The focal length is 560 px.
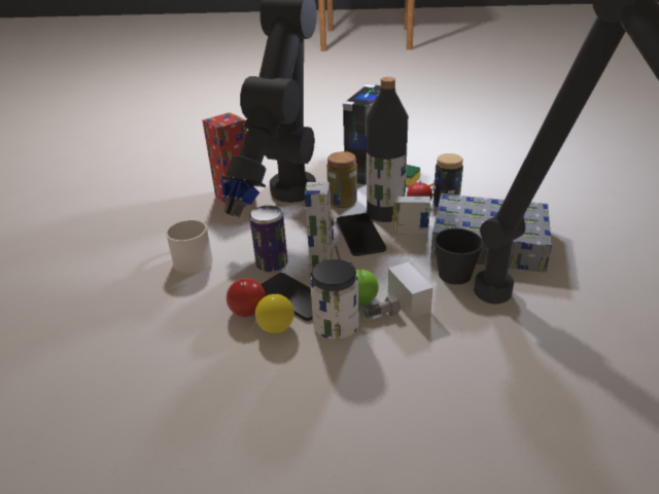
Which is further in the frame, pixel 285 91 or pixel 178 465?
pixel 285 91

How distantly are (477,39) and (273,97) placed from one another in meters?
1.78

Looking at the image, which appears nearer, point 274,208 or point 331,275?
point 331,275

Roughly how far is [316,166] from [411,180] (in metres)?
0.28

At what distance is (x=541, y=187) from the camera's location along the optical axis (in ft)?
4.48

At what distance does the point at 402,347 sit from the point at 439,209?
0.37m

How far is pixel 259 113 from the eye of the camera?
1.11m

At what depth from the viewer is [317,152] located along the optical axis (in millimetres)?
1586

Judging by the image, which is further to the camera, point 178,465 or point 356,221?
point 356,221

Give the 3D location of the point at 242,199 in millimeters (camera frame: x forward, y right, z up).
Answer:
(1100, -172, 94)

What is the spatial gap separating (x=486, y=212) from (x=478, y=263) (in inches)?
4.66

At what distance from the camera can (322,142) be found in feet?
5.40

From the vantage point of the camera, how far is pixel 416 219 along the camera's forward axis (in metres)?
1.19

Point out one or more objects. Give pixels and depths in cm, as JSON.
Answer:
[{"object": "bolt", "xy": [383, 308], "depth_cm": 97.9}, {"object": "ball", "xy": [274, 313], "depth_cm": 92.7}, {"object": "box", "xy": [318, 222], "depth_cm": 101.2}, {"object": "phone", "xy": [360, 235], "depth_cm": 120.3}]

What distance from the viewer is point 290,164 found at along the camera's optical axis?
1.32 m

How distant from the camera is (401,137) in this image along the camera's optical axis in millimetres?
1154

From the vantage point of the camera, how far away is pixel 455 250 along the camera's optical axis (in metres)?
1.09

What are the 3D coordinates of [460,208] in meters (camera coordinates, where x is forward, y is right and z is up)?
(1.175, 0.277, 0.081)
